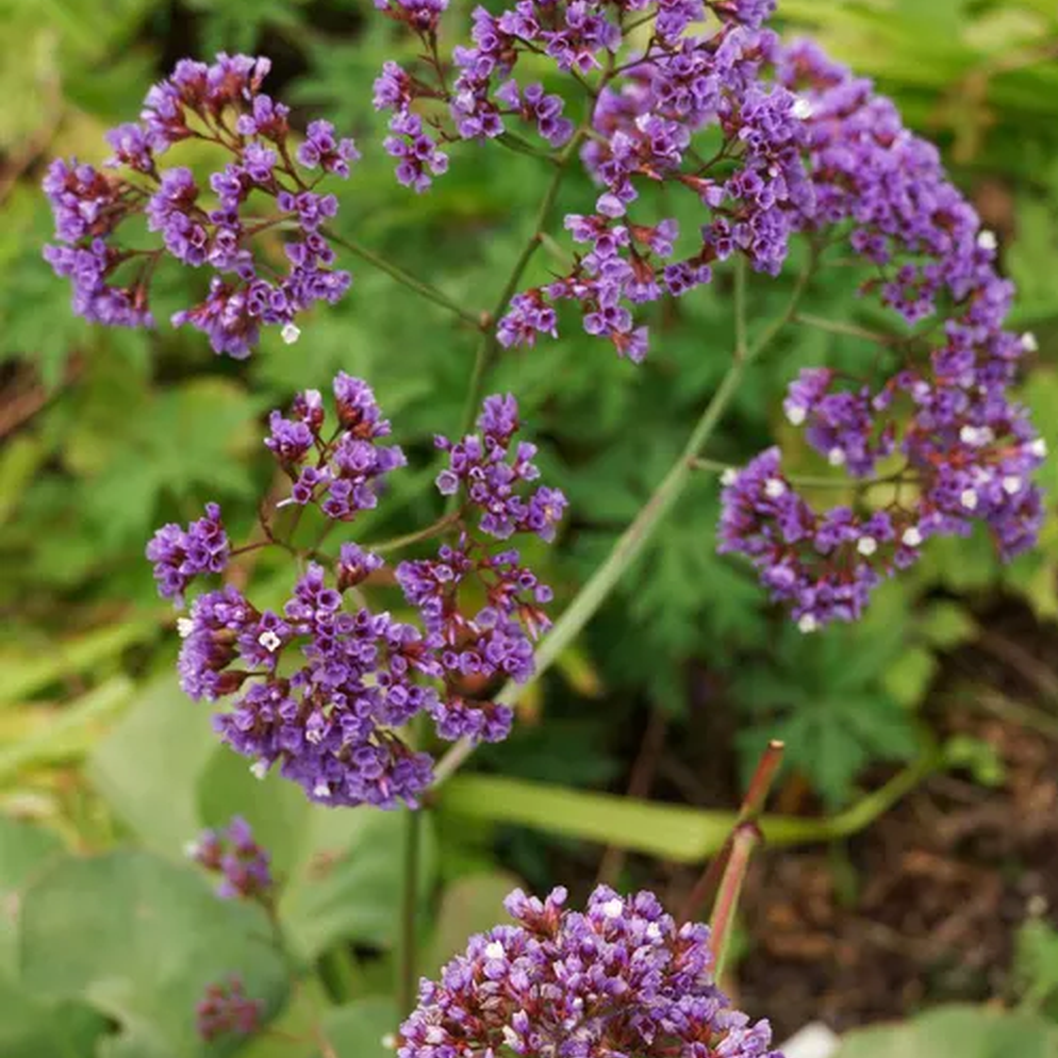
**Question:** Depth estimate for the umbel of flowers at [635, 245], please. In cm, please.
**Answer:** 52.6 cm

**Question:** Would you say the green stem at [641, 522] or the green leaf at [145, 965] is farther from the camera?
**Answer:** the green leaf

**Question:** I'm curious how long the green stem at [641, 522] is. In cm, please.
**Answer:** 12.8 cm

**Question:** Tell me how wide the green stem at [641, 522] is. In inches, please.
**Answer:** 0.2 in

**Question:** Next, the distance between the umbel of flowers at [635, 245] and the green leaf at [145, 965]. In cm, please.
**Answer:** 24.1 cm

